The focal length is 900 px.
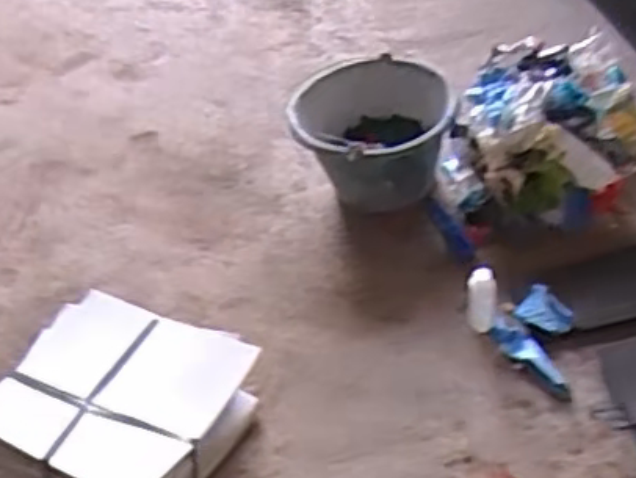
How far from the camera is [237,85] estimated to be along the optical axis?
5.427 ft

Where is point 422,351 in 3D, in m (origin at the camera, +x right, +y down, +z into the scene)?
(0.138, 0.149, 1.191)

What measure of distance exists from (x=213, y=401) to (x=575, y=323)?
1.600 ft

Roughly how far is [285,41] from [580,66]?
61.4cm

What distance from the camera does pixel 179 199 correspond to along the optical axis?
149.8 centimetres

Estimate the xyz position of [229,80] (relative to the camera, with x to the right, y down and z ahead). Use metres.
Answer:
(-0.164, -0.294, 1.679)

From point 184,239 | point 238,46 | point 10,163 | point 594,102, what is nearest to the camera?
point 594,102

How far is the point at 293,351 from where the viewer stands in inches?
47.92

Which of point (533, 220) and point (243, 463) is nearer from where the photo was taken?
point (243, 463)

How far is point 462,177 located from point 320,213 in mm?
229

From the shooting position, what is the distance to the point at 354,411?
3.721 ft

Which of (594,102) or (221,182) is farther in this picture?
(221,182)

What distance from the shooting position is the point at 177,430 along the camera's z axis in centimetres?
104.7

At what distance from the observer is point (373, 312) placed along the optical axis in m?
1.256

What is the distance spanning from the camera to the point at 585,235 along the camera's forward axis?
1.279m

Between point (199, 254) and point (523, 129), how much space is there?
51.8 centimetres

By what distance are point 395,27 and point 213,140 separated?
1.557 feet

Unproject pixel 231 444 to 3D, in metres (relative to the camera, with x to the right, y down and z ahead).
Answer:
(-0.107, 0.254, 1.122)

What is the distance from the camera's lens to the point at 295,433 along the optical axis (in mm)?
1125

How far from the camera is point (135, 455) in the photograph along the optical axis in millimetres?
1021

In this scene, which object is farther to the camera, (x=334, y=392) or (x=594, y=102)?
(x=594, y=102)

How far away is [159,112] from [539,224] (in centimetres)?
75.9

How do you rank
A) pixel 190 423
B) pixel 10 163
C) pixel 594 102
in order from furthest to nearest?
1. pixel 10 163
2. pixel 594 102
3. pixel 190 423
